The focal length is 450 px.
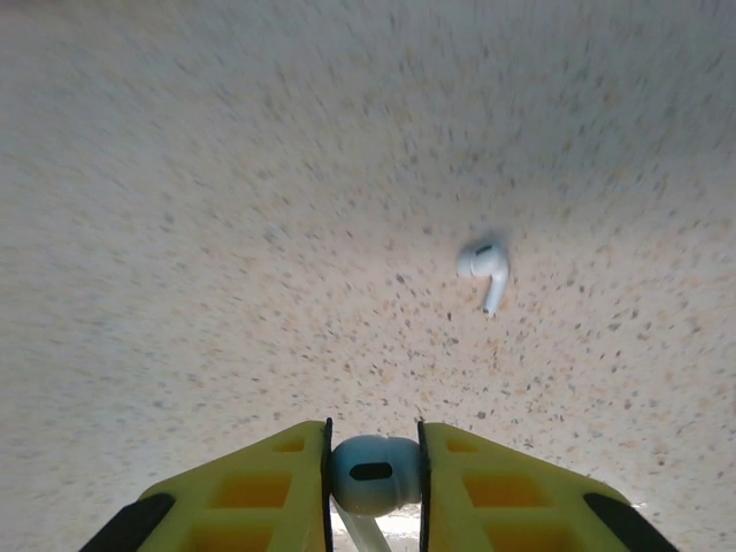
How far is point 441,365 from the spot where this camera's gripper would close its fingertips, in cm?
12.6

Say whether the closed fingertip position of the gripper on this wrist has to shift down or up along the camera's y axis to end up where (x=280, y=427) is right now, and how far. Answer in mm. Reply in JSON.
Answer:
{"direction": "down", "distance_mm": 42}

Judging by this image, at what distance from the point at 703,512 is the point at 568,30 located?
0.22 m

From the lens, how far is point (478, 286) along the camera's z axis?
211 mm

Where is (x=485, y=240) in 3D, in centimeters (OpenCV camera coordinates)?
(5.4, -1.9, 21.0)

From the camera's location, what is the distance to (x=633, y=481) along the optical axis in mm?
194

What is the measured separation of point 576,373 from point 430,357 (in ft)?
0.21

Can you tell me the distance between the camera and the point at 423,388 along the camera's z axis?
0.22 m

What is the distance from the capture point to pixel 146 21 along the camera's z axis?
10.14 inches

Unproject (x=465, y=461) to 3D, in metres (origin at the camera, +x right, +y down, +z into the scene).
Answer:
(0.015, 0.029, 0.072)

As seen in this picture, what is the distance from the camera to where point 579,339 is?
0.655 ft

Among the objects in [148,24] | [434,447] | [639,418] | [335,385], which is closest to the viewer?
[434,447]

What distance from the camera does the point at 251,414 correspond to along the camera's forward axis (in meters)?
0.24

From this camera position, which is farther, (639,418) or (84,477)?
(84,477)

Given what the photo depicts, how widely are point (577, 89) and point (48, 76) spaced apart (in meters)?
0.30

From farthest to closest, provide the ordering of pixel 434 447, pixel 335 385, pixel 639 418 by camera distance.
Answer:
1. pixel 335 385
2. pixel 639 418
3. pixel 434 447

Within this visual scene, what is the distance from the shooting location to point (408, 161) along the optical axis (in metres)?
0.22

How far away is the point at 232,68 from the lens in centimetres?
24.4

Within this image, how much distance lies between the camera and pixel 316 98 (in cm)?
23.1

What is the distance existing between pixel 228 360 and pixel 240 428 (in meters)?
0.04

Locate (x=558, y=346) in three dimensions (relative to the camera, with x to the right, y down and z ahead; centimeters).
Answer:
(8.5, 3.0, 20.2)

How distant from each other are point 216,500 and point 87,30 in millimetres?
310

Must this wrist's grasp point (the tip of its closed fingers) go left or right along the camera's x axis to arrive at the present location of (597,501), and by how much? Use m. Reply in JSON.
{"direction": "right", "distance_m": 0.029}

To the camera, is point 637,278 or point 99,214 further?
point 99,214

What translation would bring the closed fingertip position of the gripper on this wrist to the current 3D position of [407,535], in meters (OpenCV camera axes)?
(0.017, 0.089, 0.124)

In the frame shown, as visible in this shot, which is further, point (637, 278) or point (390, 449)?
point (637, 278)

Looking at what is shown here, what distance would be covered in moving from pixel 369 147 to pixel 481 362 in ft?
0.39
